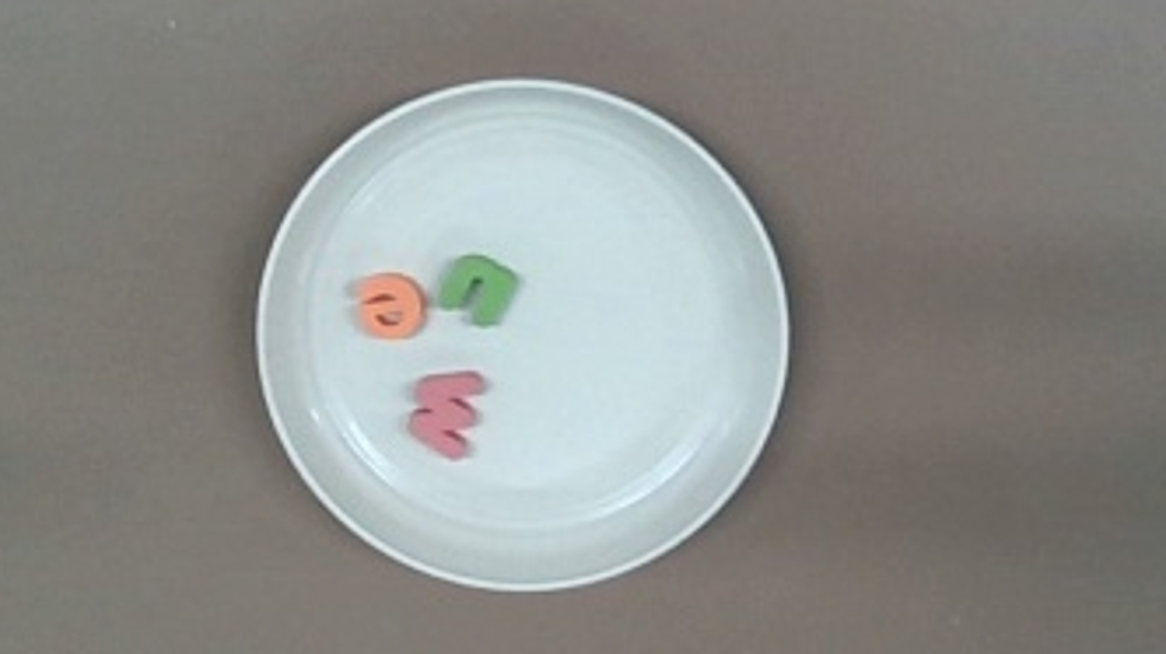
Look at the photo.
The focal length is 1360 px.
how wide would u say the plate at (607,421) is
No need to be exact.

20 cm or so.

how far away is the plate at (607,421) from the camera in this shot
No need to be exact.

The depth is 54 cm.

